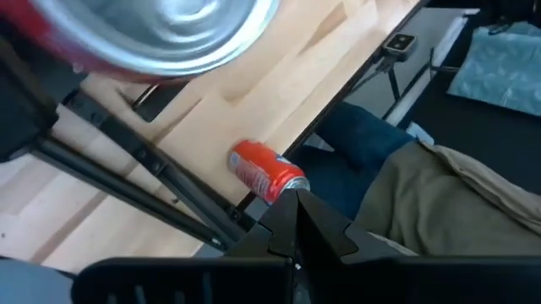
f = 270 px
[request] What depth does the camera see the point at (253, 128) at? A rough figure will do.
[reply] Estimated at 43 cm.
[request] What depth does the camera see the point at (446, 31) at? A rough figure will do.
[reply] Estimated at 241 cm.
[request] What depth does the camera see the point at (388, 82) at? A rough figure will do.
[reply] Estimated at 218 cm.
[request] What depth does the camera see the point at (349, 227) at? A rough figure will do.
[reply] Estimated at 7 cm.
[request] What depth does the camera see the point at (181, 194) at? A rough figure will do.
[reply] Estimated at 30 cm.
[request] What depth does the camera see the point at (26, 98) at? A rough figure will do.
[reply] Estimated at 14 cm.
